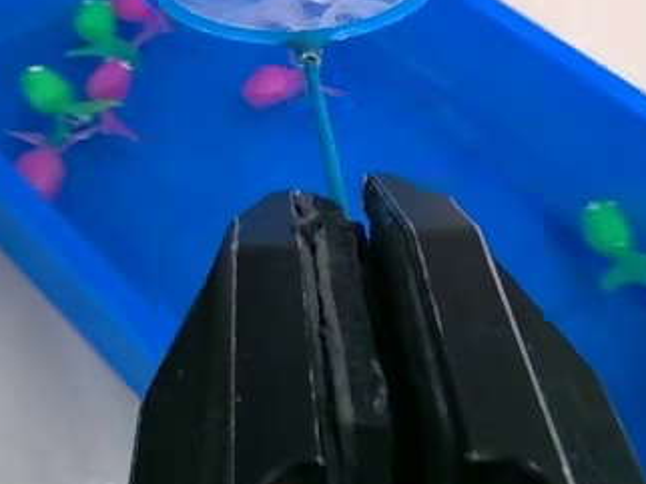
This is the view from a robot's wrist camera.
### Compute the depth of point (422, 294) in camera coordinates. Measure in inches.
2.7 in

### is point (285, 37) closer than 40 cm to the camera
Yes

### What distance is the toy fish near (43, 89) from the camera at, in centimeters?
29.7 cm

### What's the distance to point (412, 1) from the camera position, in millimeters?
185 mm

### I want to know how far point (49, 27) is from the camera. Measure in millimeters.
311 mm

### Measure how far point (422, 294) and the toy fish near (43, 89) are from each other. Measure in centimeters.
26.4 cm

